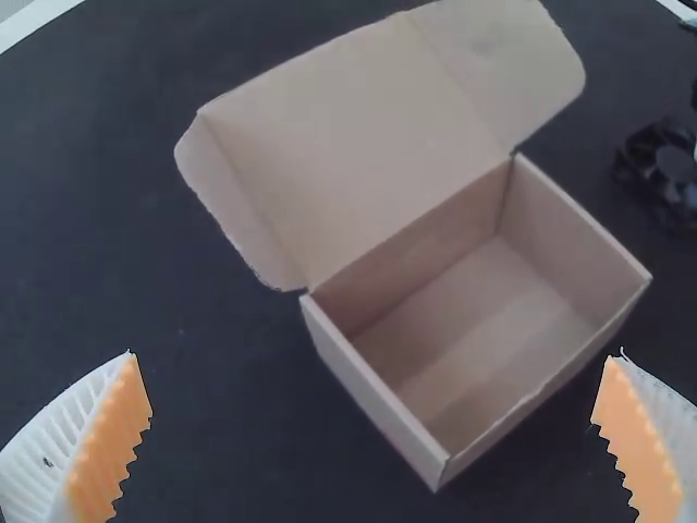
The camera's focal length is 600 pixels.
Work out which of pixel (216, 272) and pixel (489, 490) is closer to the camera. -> pixel (489, 490)
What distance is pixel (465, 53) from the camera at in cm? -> 37.5
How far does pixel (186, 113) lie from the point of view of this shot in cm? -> 55.4
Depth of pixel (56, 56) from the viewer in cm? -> 64.2
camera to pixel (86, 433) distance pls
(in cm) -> 9.6
